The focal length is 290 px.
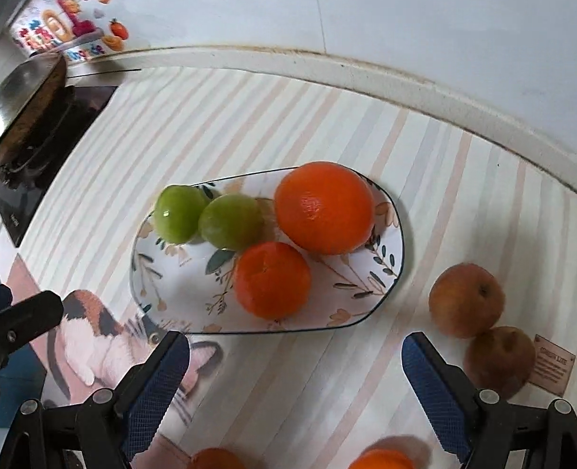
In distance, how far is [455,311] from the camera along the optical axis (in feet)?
0.632

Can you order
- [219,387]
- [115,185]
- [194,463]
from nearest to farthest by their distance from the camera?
[194,463] → [219,387] → [115,185]

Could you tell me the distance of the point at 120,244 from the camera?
34.4 centimetres

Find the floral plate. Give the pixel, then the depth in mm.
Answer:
(387, 255), 252 mm

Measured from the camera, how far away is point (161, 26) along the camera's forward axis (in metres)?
0.394

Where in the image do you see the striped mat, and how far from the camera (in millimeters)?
(249, 122), 373 millimeters

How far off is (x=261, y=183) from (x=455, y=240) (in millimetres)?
209

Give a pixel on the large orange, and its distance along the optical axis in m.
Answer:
(324,208), 0.218 m

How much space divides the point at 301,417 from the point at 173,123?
0.429 meters

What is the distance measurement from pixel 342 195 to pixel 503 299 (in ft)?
0.511

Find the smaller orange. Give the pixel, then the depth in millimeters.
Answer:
(271, 279), 225 millimeters

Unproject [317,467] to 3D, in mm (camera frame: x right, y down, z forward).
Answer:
(26, 213, 206)

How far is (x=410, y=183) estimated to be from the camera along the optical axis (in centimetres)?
29.7

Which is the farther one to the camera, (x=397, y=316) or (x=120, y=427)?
(x=397, y=316)

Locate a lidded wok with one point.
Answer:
[19, 108]

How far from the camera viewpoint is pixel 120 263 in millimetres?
332

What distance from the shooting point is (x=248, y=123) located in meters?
0.374

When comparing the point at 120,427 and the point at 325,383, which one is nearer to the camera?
the point at 120,427

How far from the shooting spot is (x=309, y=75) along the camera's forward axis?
375 mm

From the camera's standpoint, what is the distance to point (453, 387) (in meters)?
0.071

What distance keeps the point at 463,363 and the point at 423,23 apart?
0.343m

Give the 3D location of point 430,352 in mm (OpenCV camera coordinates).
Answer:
(52, 42, 91)
